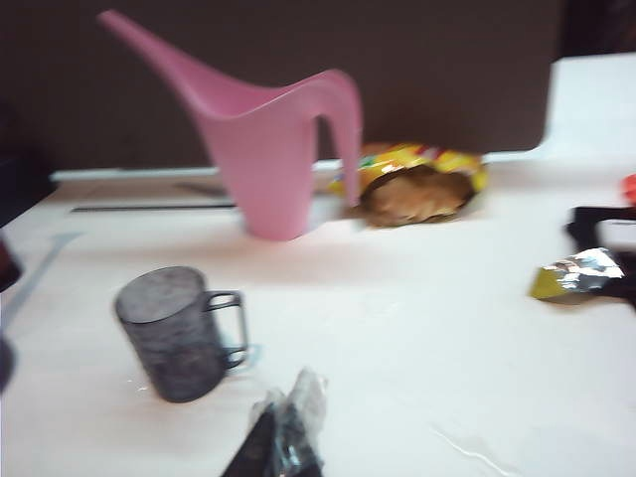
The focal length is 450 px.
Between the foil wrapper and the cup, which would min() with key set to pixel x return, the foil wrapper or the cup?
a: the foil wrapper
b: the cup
b
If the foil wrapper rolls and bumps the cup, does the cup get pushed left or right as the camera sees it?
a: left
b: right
a
